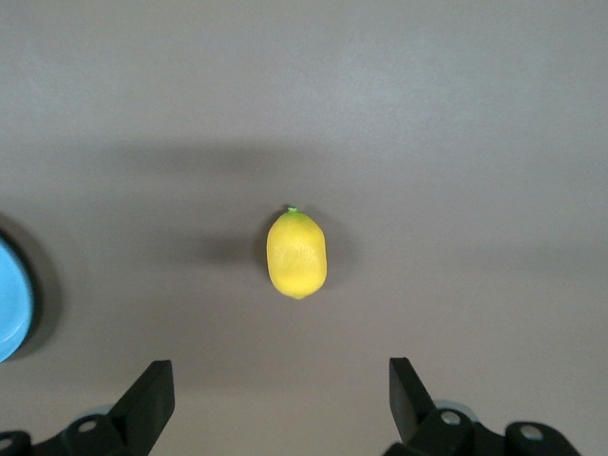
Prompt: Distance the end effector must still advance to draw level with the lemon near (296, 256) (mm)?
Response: 185 mm forward.

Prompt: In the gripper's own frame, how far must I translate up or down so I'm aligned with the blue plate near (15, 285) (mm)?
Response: 30 mm down.

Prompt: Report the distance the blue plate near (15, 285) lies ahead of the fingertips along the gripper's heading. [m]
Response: 0.242 m forward.

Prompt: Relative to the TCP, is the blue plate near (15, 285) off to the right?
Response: no

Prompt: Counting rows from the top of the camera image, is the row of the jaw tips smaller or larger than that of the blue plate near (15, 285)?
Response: Larger.

